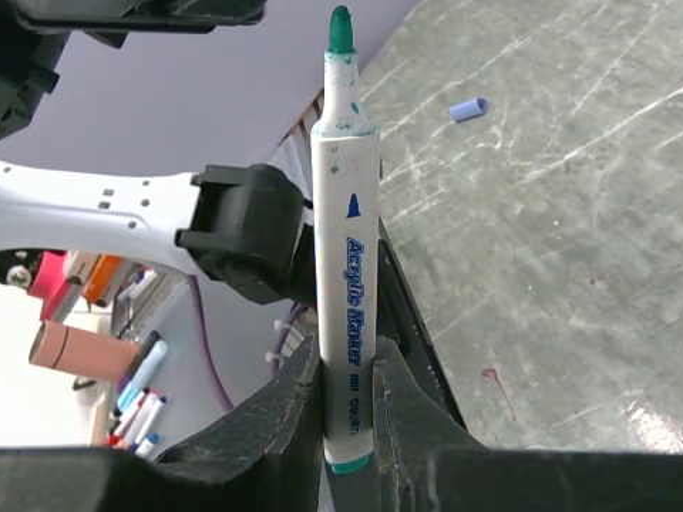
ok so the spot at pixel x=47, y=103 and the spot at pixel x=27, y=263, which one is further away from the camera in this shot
Looks like the spot at pixel x=27, y=263.
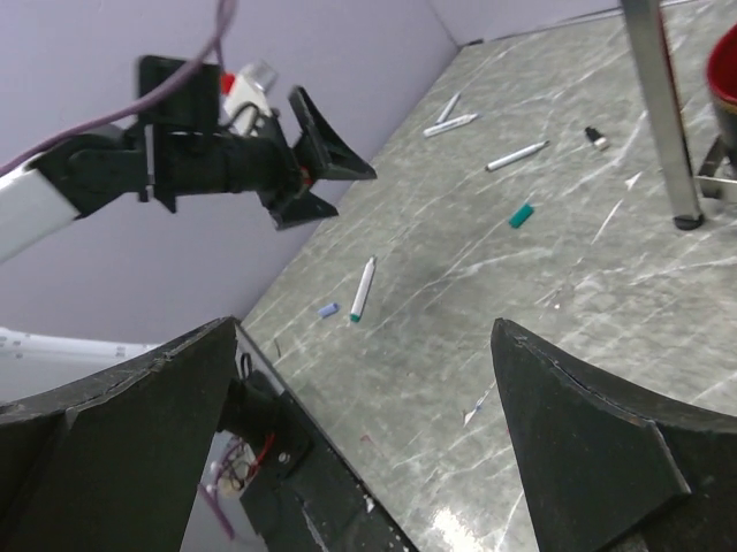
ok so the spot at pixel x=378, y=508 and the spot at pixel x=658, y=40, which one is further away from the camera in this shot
Looks like the spot at pixel x=378, y=508.
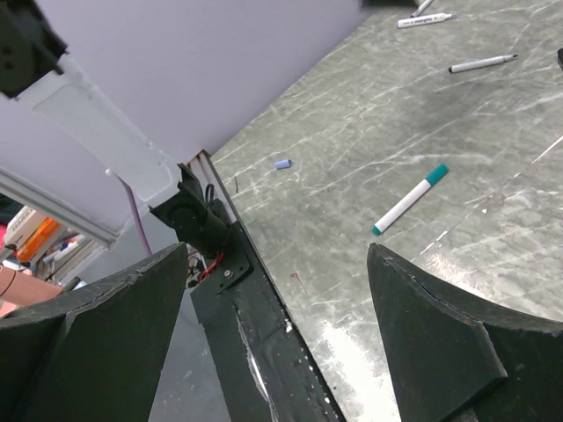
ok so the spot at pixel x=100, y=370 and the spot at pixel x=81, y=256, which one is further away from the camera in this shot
Looks like the spot at pixel x=81, y=256.
